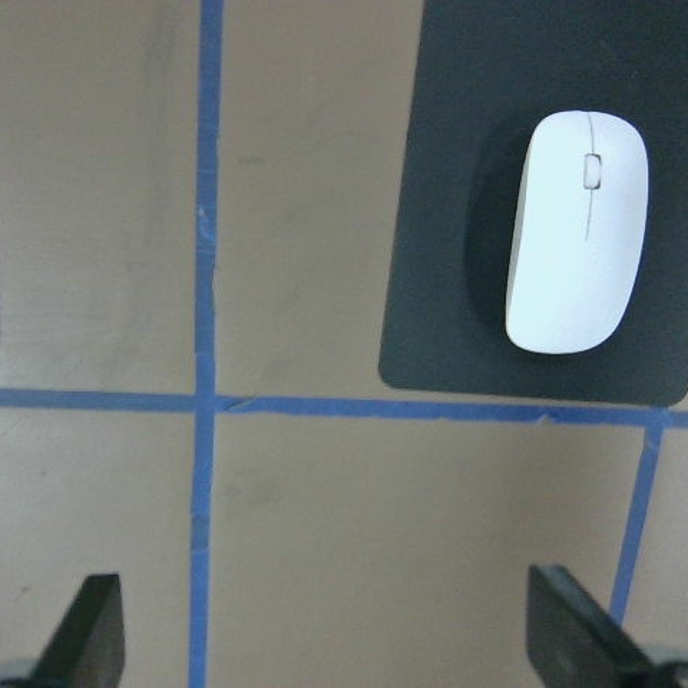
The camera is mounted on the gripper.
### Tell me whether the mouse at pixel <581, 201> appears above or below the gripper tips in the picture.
Above

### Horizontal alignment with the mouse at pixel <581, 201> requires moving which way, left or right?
Right

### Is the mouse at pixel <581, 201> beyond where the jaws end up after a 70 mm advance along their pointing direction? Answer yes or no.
Yes

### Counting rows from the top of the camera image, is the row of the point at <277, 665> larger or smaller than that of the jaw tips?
Larger

